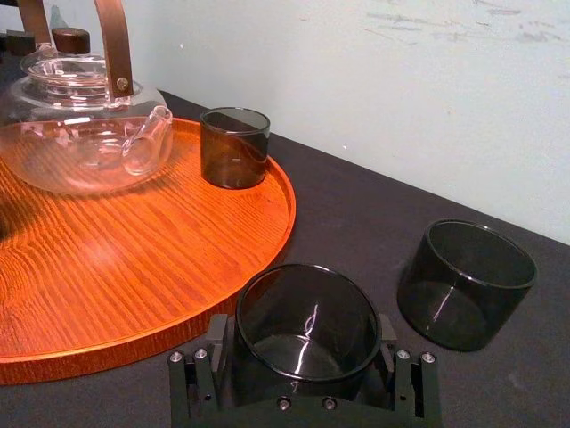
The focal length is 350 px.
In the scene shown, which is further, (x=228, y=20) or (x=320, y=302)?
(x=228, y=20)

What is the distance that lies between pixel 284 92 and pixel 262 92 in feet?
0.122

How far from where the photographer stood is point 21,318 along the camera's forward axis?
196mm

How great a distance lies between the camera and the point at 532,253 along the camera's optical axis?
1.054 feet

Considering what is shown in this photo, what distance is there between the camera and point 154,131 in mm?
271

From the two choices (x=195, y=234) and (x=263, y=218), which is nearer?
(x=195, y=234)

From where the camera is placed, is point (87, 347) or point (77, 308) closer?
point (87, 347)

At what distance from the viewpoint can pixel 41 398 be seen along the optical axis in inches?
6.55

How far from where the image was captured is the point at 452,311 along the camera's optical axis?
0.208 m

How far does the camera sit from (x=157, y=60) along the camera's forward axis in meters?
0.572

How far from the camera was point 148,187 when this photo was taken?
0.325 metres

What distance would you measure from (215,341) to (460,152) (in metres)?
0.330

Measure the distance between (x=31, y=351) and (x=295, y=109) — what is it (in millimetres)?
383

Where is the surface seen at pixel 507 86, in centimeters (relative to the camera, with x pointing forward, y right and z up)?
(32.6, 20.7, 12.5)

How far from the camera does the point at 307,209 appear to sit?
33.6cm

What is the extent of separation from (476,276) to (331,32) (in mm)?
305

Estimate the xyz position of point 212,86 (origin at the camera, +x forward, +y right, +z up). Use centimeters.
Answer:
(52.8, -11.3, 20.0)

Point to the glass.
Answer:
(307,325)
